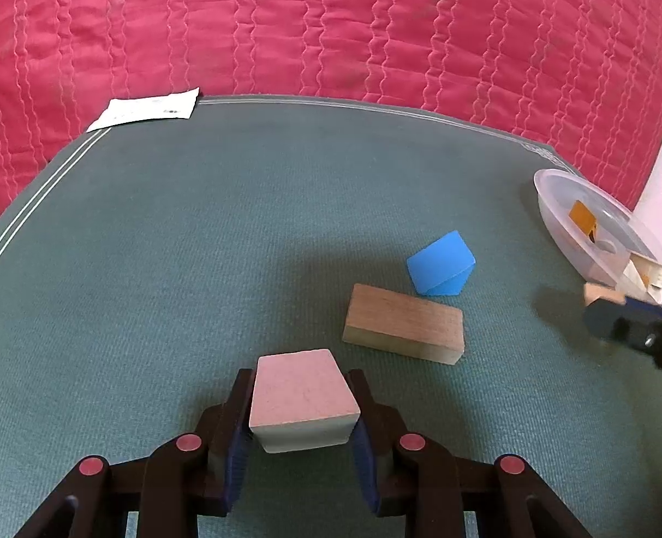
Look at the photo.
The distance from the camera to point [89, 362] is 5 inches.
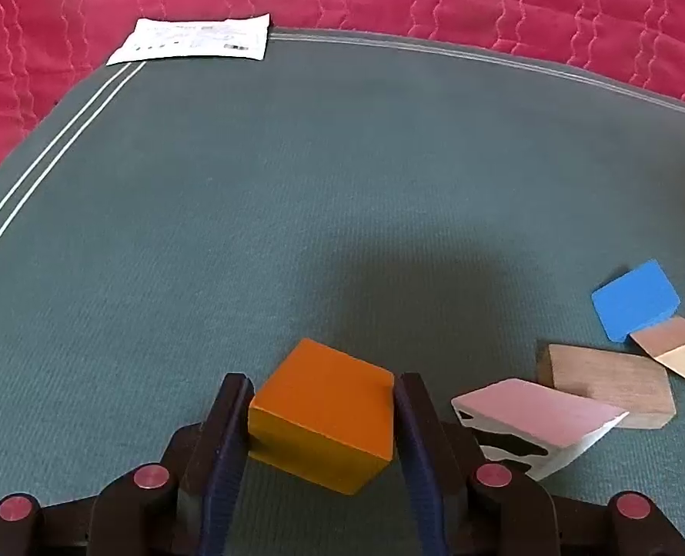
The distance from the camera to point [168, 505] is 3 inches.
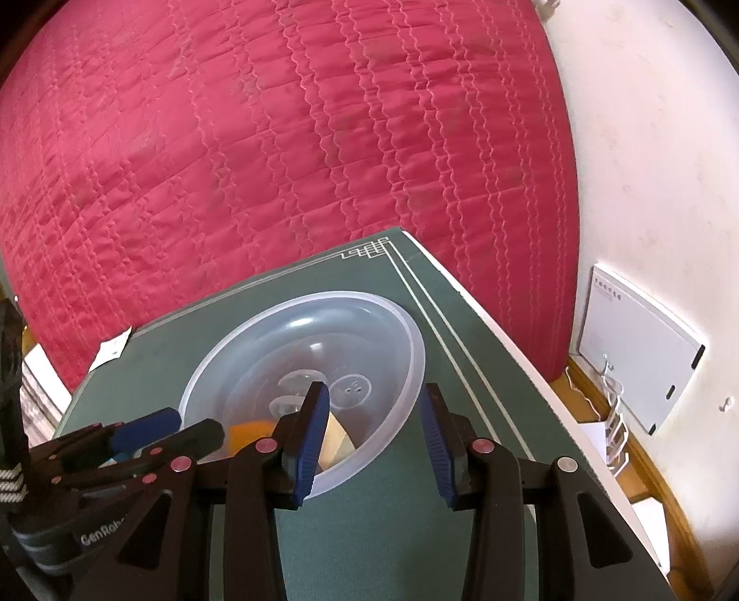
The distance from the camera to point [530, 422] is 6 inches.
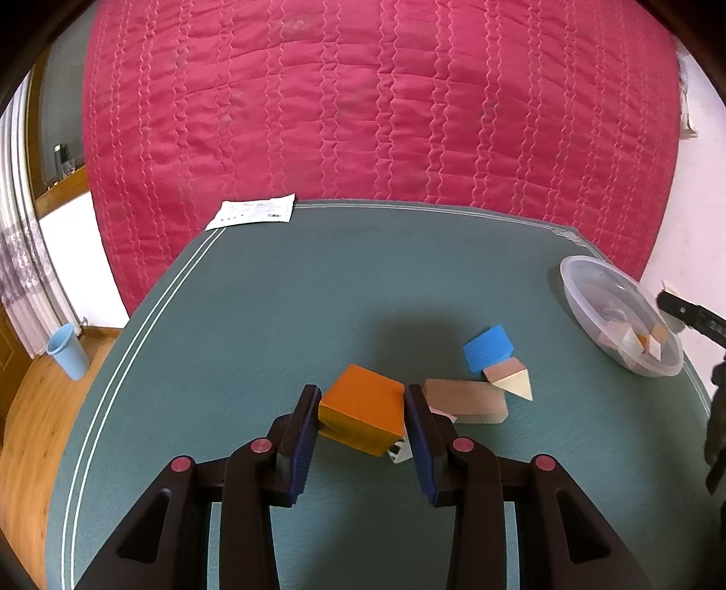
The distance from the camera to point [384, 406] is 4 inches.
